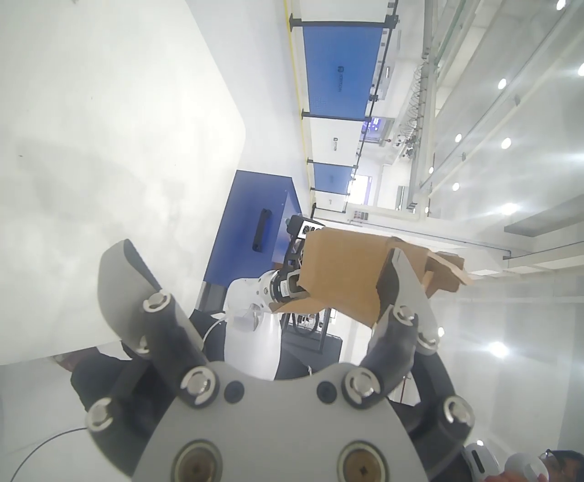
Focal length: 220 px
(1) camera to the point at [266, 75] distance pls
Use m. No need to be exact. Tell me briefly.
Solution: 2.3 meters or so.
(2) Along the viewing direction, how far away is the point at [300, 93]? Use m. No need to be exact. Tell me briefly.
Solution: 3.4 meters.
(3) Tell me if the point at [333, 40] is nearer to the camera than 1 meter. (Y/N)
Solution: N.
(4) How far back from the lens is the point at [429, 58]? Use m. No need to be exact. Tell me briefly.
Solution: Close to 4.5 meters.
(5) What's the depth to the point at [460, 135]? Use m. No need to be exact. Tell me briefly.
Solution: About 4.7 meters.
(6) The point at [437, 374] and the point at [302, 128]: which one is nearer to the camera? Tell me briefly.
Solution: The point at [437, 374].
